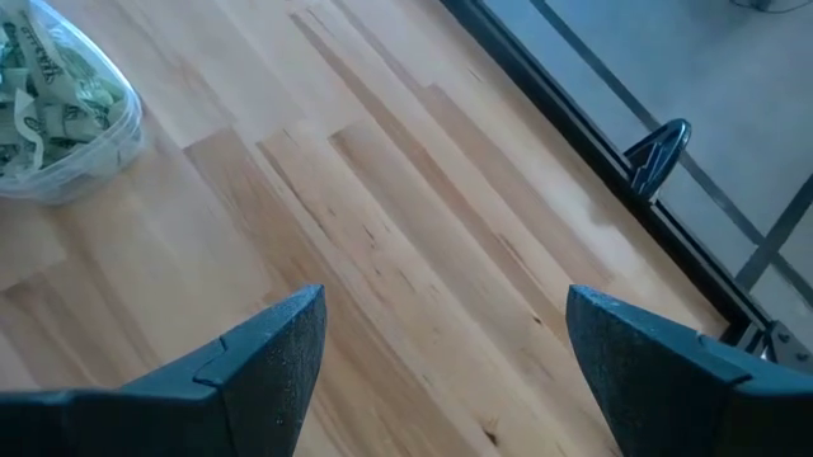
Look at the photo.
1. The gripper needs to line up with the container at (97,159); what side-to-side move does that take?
19.5 cm to the left
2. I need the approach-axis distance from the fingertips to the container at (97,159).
approximately 14.0 cm
